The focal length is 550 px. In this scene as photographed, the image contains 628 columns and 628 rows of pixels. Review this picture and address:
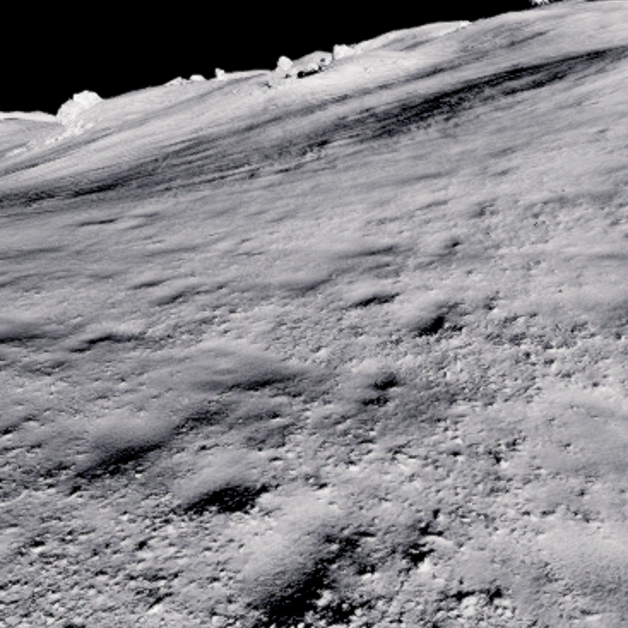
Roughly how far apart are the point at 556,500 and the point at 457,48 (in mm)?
57700

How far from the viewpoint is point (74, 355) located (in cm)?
714

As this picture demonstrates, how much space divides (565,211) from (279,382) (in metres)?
6.49

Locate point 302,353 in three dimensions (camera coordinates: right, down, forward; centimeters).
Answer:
(-17, 47, 679)

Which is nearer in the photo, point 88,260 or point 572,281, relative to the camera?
point 572,281

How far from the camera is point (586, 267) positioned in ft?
26.2

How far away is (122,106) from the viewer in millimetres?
54672

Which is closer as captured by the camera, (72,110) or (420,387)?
(420,387)

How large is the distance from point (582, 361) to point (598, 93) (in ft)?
45.6

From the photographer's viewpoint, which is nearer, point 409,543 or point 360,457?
point 409,543

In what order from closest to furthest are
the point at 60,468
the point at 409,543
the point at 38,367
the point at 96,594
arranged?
the point at 96,594
the point at 409,543
the point at 60,468
the point at 38,367

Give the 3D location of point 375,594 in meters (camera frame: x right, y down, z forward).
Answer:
(0.38, 1.78, 3.64)

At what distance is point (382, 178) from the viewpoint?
13487 millimetres

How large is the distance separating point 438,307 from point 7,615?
5.74 m

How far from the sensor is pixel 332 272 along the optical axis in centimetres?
888

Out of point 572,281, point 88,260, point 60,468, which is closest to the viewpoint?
point 60,468

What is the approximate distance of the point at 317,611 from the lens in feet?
11.6

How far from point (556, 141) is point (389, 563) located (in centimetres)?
1246

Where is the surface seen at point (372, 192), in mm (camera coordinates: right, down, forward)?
(1292, -2797, 12470)

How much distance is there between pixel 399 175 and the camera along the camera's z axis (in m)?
13.5

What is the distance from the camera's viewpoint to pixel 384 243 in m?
9.79

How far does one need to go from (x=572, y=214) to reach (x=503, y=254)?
6.06 ft

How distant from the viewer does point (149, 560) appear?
12.7 ft
